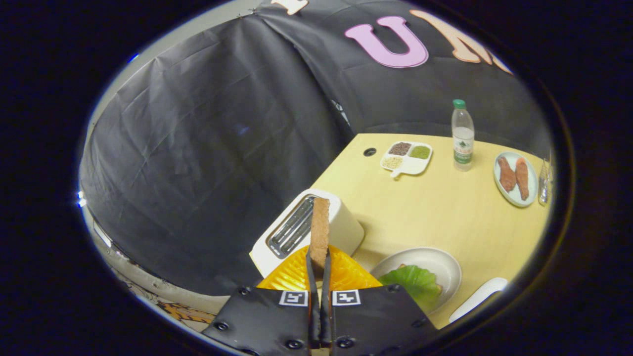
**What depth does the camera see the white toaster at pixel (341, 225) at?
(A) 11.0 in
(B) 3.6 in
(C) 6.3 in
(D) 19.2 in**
(A) 11.0 in

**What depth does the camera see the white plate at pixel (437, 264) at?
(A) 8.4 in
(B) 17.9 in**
(A) 8.4 in

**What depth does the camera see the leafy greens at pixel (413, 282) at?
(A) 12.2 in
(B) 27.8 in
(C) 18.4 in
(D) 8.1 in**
(D) 8.1 in

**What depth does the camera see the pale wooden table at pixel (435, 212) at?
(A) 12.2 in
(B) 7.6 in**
(A) 12.2 in

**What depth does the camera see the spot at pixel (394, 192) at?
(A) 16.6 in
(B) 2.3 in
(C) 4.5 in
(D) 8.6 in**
(A) 16.6 in

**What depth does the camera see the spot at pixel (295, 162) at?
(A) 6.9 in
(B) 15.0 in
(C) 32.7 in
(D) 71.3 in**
(C) 32.7 in

